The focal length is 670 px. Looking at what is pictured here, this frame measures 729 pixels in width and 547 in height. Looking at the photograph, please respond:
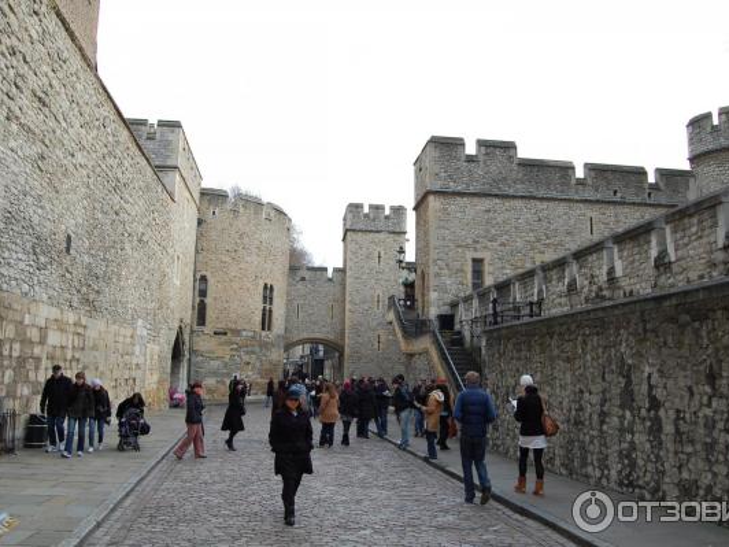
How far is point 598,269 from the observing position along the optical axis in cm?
1206

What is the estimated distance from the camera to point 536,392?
27.0 ft

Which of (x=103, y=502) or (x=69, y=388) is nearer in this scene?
(x=103, y=502)

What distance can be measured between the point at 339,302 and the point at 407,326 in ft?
51.5

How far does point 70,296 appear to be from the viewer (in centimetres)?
1362

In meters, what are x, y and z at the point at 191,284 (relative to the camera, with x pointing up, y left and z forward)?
(-0.52, 8.20, 31.66)

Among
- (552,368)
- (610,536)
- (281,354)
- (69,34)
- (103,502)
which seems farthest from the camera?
(281,354)

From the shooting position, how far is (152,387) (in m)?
22.6

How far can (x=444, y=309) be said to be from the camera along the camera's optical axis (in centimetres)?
2289

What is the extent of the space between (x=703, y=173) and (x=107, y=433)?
19.7 meters

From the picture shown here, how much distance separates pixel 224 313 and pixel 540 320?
24.4 metres

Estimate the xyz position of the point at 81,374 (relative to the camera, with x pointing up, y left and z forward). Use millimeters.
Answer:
(-1672, 4665, 11033)

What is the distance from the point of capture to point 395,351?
124ft

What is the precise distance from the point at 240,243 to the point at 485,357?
2167 centimetres

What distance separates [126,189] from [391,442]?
31.5 feet

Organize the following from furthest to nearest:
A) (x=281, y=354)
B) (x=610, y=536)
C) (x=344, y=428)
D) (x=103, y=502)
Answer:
(x=281, y=354) > (x=344, y=428) > (x=103, y=502) > (x=610, y=536)

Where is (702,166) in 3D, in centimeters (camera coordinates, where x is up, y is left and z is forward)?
(351, -1111, 2196)

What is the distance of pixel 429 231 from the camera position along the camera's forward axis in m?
23.7

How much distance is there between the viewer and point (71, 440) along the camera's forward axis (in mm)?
10830

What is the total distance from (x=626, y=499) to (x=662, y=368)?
158 centimetres

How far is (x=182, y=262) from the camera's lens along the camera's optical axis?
2895cm

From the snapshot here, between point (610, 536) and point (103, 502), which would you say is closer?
point (610, 536)

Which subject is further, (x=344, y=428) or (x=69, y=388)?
(x=344, y=428)
